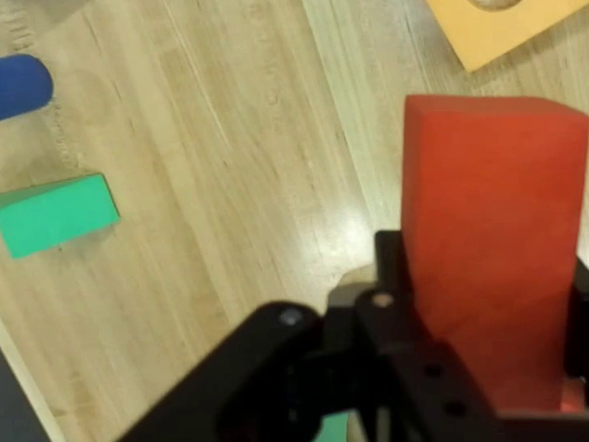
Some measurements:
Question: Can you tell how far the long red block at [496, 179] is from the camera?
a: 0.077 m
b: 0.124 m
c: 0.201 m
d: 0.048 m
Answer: b

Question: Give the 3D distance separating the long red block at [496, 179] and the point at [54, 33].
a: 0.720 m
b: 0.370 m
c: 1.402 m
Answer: b

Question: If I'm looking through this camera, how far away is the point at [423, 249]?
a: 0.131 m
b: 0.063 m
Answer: a

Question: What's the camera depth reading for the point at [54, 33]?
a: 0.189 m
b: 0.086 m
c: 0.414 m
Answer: c

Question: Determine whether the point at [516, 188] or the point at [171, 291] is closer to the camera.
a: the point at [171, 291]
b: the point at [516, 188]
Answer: b

